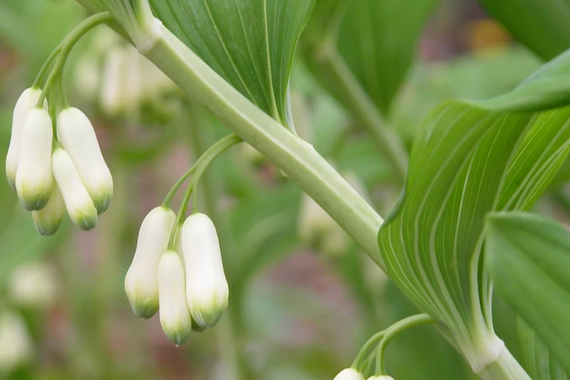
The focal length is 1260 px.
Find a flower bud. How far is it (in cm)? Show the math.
Pixel: (203, 270)
Opposite edges: (197, 212), (211, 327)
Span in pixels = sqrt((211 - 197)^2 + (327 - 212)^2) = 116 px
True span: about 1.6 cm
Depth = focal length * true span / span in pixels = 1260 * 1.6 / 116 = 17.4 cm
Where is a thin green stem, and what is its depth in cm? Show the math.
Pixel: (364, 109)
Opposite edges: (322, 47), (404, 181)
Span in pixels = sqrt((404 - 322)^2 + (181 - 47)^2) = 157 px
True span: about 3.6 cm
Depth = focal length * true span / span in pixels = 1260 * 3.6 / 157 = 28.9 cm
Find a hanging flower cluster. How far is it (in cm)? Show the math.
Pixel: (180, 263)
Opposite edges: (170, 340), (213, 145)
Span in pixels = sqrt((213 - 170)^2 + (340 - 145)^2) = 200 px
True span: about 2.8 cm
Depth = focal length * true span / span in pixels = 1260 * 2.8 / 200 = 17.6 cm
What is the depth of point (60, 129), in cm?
18.2
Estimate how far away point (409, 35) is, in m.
0.315
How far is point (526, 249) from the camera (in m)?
0.149
